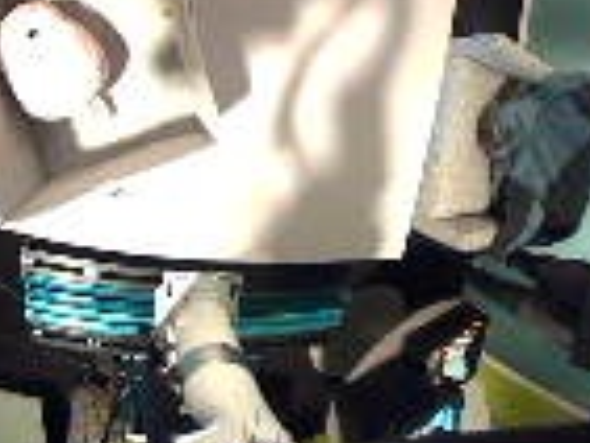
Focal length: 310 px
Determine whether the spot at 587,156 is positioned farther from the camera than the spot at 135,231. yes
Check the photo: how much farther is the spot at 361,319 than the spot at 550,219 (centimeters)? The spot at 361,319 sits 65.0 cm further back.
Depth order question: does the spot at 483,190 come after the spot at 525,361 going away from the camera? no
